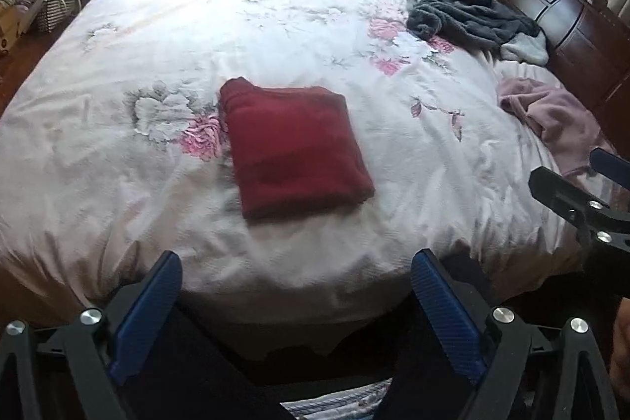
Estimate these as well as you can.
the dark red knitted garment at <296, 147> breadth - 235 mm.
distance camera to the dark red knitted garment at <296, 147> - 543 mm.
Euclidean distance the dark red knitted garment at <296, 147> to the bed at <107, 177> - 348 mm.
